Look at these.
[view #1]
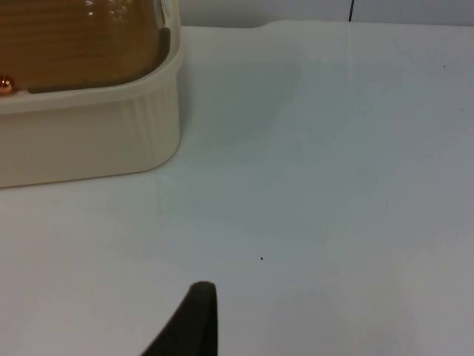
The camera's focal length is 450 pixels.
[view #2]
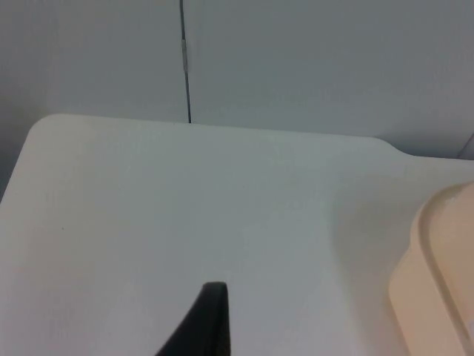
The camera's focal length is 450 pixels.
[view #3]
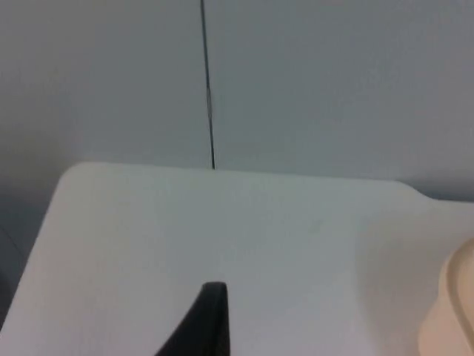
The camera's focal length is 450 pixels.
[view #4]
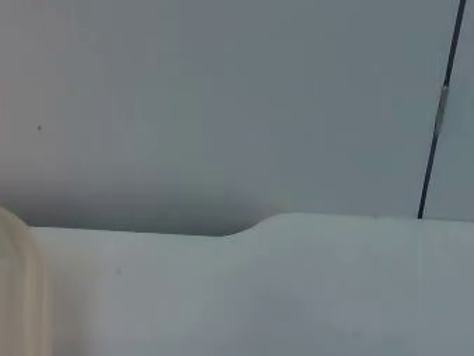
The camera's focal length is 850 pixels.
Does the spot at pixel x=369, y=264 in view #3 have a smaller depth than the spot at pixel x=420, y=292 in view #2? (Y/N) N
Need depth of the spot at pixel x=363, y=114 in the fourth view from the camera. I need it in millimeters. 605 mm
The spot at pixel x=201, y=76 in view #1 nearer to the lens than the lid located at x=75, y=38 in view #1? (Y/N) N
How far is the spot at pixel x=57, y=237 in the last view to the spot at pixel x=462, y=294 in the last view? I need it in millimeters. 324 mm
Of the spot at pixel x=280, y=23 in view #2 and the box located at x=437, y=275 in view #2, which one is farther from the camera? the spot at pixel x=280, y=23 in view #2
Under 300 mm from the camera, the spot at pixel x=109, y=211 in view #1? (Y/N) N
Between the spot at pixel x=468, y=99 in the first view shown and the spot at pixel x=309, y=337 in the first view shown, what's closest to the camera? the spot at pixel x=309, y=337 in the first view shown
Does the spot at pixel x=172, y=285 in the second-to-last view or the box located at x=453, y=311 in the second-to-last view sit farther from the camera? the spot at pixel x=172, y=285 in the second-to-last view
